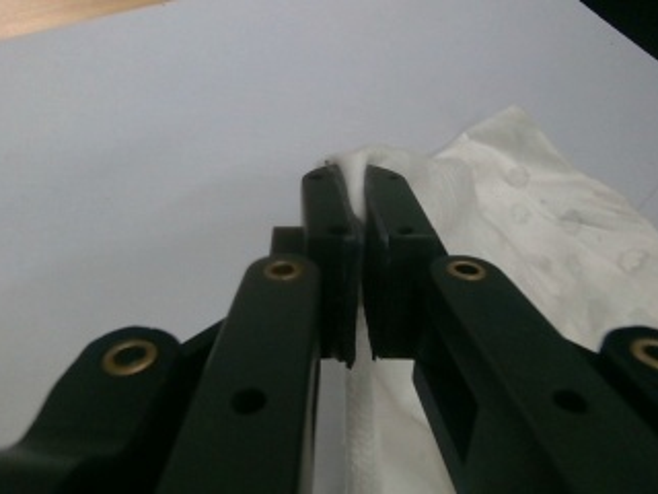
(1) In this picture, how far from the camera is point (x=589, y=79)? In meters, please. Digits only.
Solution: 0.385
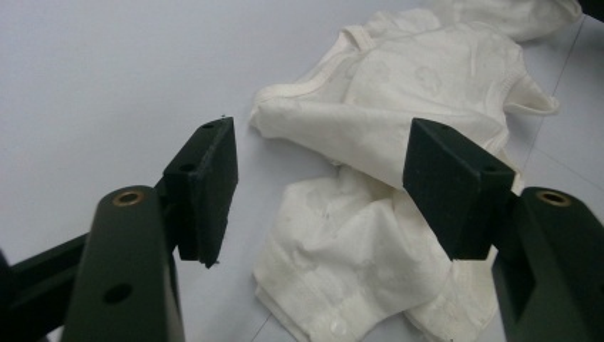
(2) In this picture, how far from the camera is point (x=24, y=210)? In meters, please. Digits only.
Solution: 0.167
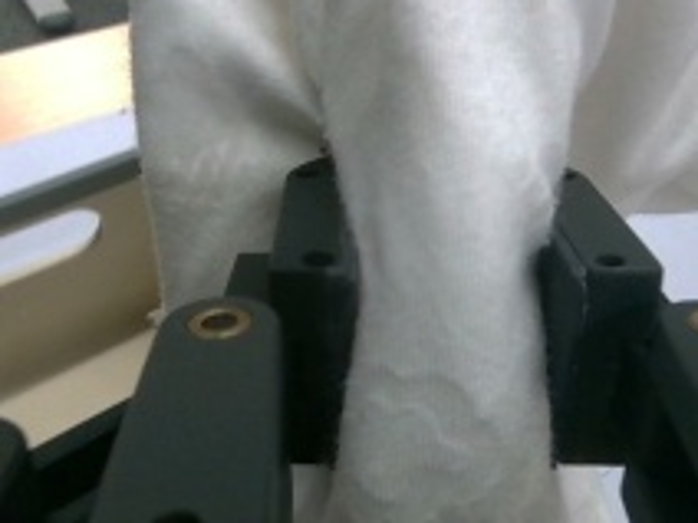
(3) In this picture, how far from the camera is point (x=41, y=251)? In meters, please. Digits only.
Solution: 0.332
